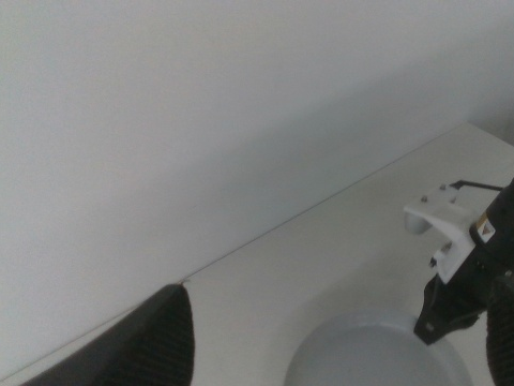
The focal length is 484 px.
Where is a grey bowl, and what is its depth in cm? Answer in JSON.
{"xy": [373, 354], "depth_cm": 60.0}
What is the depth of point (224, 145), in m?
0.59
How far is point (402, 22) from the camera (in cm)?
67.8
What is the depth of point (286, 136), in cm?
65.1
